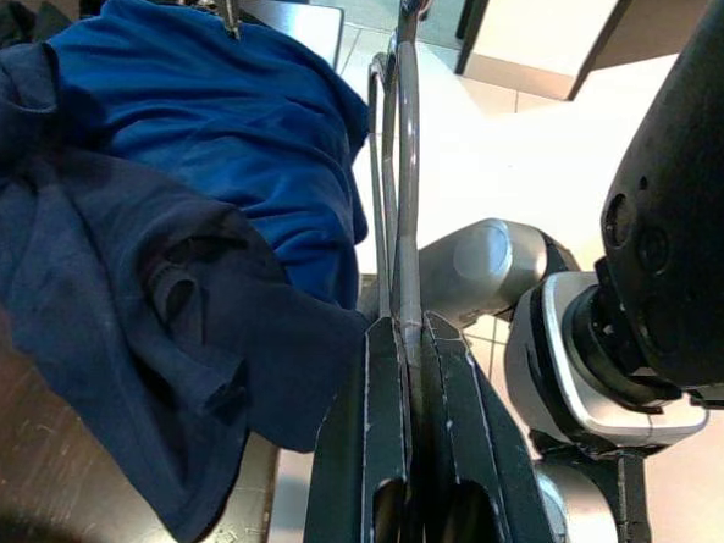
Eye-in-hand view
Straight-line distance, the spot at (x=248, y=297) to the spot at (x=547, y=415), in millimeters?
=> 179 millimeters.
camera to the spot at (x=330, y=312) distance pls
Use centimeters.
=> 28.1 centimeters.
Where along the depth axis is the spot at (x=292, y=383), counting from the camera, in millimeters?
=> 259 millimeters.
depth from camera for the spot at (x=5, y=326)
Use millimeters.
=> 291 millimeters.
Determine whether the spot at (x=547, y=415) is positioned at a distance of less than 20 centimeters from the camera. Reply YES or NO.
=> NO.
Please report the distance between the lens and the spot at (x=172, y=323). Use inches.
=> 9.6 inches.
